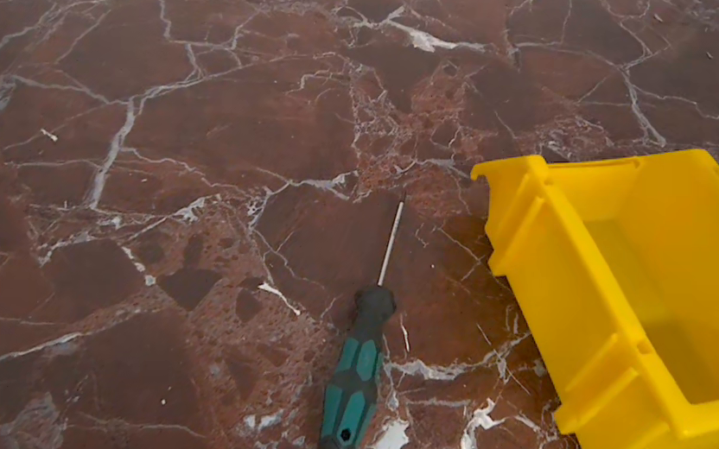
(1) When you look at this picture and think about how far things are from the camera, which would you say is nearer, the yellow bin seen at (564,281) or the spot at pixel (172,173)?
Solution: The yellow bin seen at (564,281) is in front.
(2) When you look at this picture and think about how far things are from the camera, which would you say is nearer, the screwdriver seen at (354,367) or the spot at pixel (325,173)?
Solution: The screwdriver seen at (354,367) is in front.
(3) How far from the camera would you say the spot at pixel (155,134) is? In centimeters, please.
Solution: About 36.2cm from the camera.
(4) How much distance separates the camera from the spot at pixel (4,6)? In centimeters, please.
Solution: Around 38.9cm.
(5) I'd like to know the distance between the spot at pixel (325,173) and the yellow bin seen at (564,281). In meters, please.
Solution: 0.158m or so.
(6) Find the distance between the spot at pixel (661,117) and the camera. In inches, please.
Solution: 18.6in or so.
